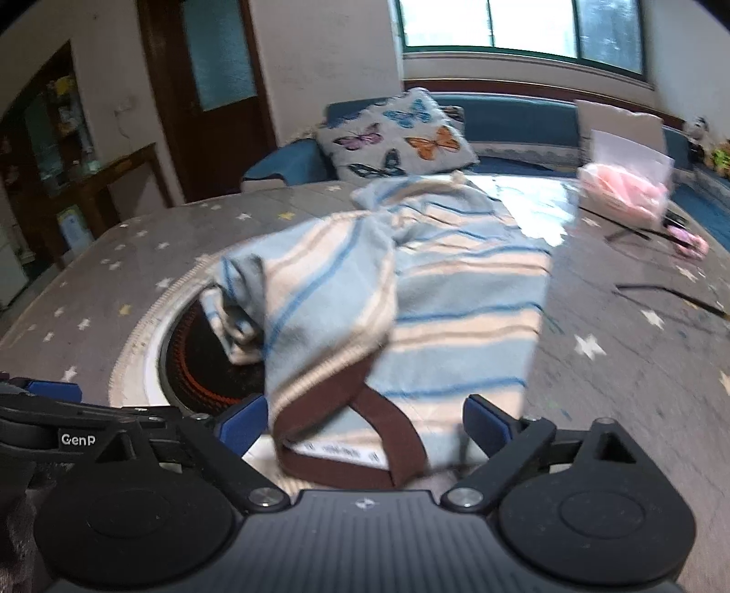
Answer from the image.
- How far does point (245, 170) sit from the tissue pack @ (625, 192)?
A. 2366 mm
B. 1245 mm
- A
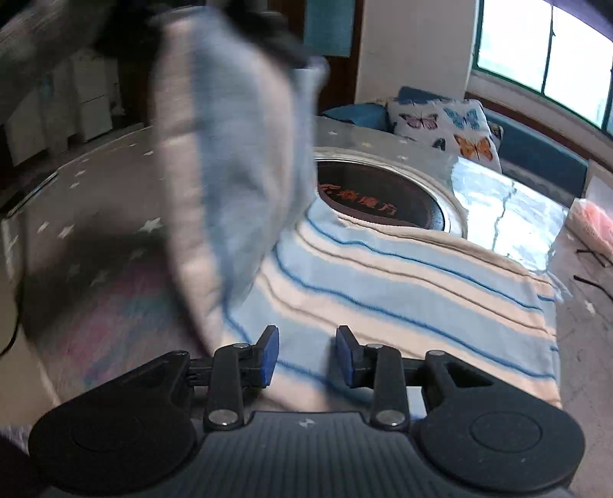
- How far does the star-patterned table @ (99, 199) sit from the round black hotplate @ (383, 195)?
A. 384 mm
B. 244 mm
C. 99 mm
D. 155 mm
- A
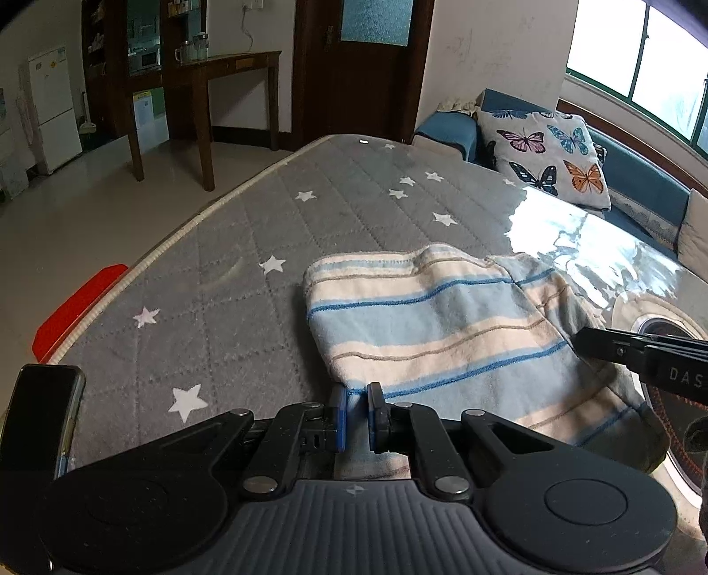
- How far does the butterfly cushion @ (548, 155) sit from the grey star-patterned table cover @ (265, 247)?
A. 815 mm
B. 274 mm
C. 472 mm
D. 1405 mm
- D
